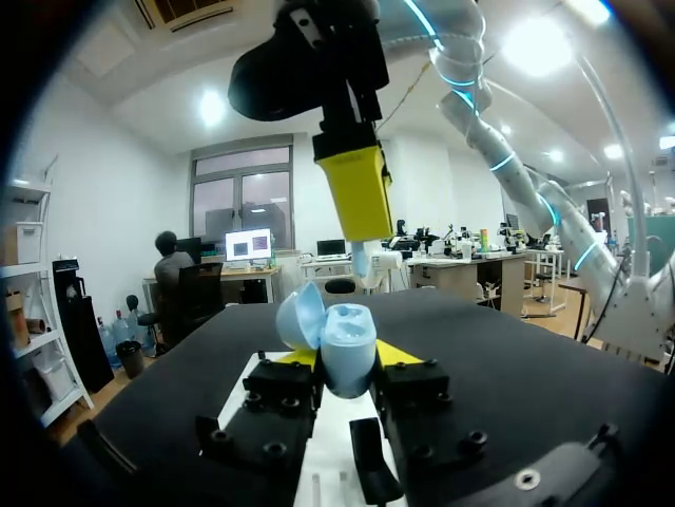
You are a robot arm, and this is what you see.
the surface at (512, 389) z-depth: 16.0 cm
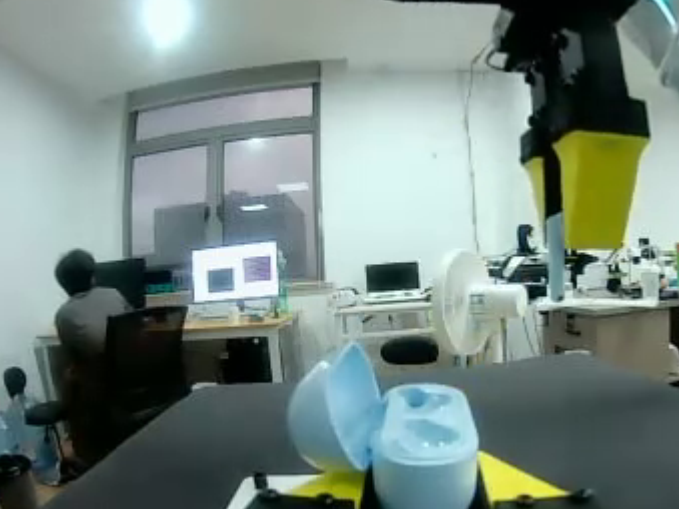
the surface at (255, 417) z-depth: 49.6 cm
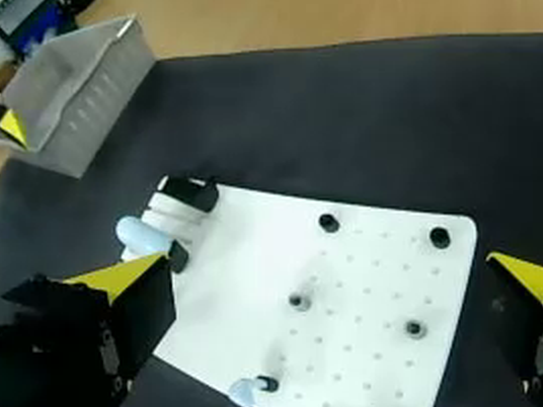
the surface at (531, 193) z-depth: 24.6 cm
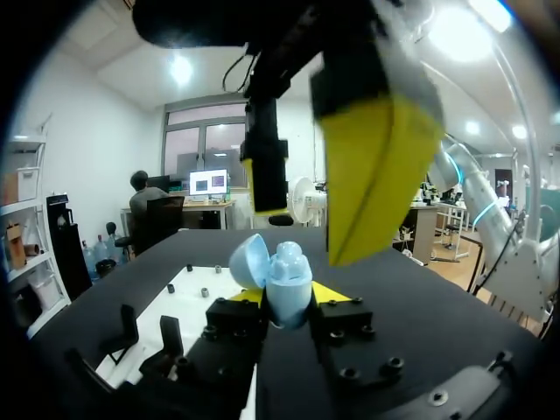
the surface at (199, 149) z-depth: 267.7 cm
